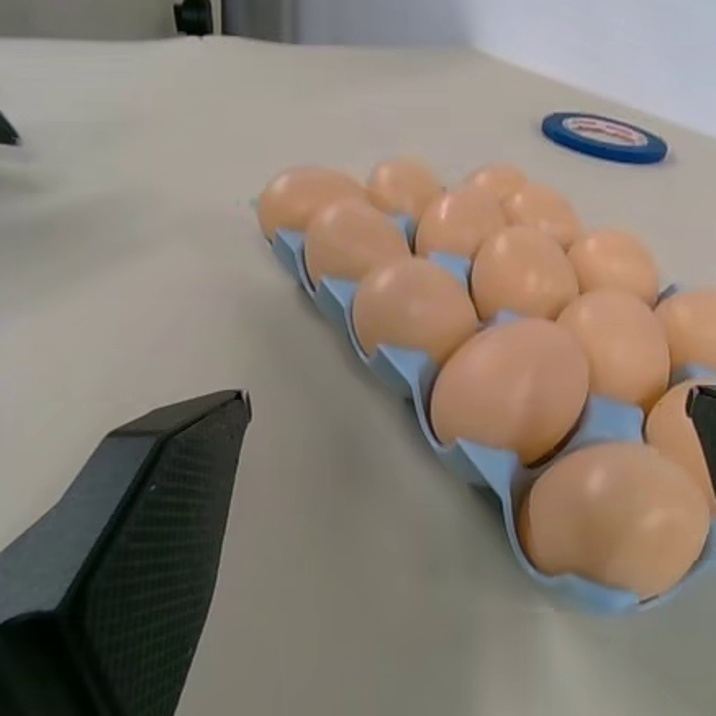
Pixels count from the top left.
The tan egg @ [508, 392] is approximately 1.7 inches in width.
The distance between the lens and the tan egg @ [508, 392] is 7.5 inches.
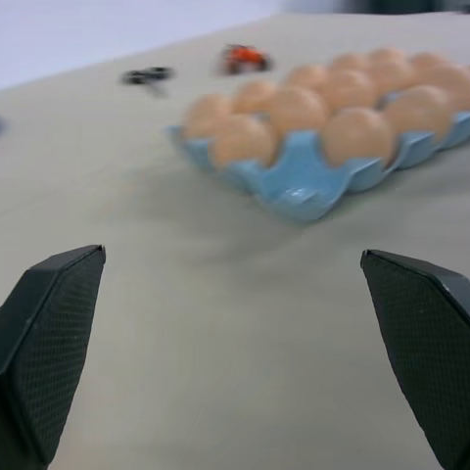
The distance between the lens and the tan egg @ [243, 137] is 8.8 inches.
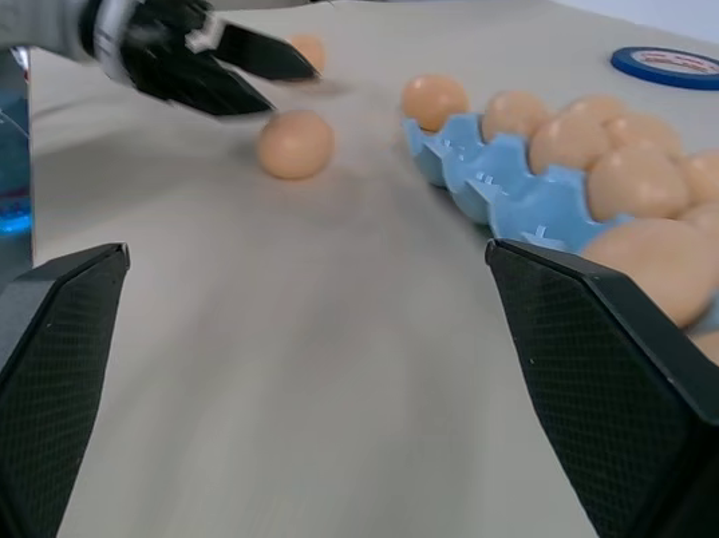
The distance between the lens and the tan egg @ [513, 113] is 12.3 inches.
